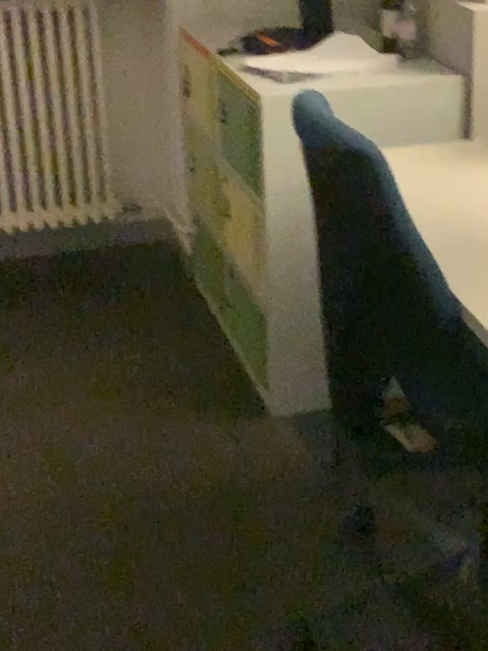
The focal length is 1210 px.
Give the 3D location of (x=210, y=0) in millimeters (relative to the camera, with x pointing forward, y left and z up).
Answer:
(3622, 105, 982)

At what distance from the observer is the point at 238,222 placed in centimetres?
308

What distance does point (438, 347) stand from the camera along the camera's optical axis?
180cm

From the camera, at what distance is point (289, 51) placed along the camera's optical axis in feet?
9.92

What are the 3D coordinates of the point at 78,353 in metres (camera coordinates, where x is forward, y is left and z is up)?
(3.39, 0.45, -0.07)

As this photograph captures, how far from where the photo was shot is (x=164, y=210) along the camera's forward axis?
4.13m

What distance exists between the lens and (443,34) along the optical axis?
294cm

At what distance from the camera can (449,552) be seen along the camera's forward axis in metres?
2.33

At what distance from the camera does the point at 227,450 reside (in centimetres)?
286

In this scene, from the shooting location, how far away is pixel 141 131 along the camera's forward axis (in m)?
4.01

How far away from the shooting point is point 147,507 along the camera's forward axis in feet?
8.70

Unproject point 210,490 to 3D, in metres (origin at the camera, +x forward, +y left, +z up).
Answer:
(2.70, 0.07, -0.36)
